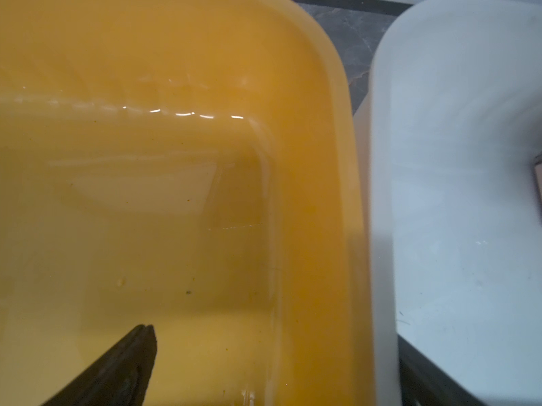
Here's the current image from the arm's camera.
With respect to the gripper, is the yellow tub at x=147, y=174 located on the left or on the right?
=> left
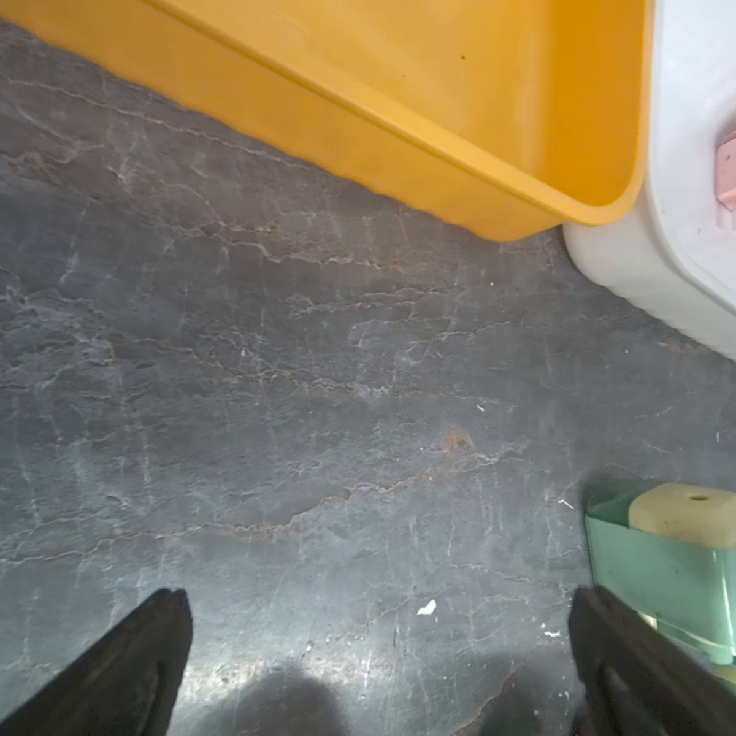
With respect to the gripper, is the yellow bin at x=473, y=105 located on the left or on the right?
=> right
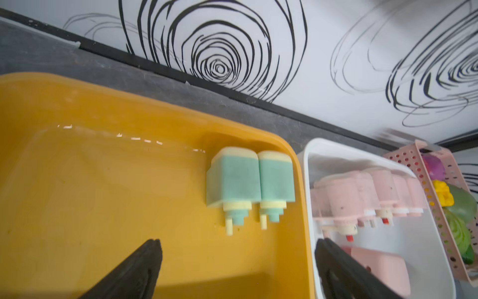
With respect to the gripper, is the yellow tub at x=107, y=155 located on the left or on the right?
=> left
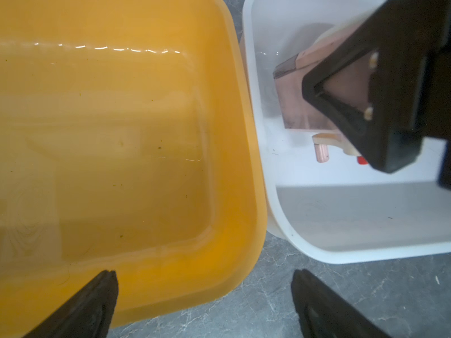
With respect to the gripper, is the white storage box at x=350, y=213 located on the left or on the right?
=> right
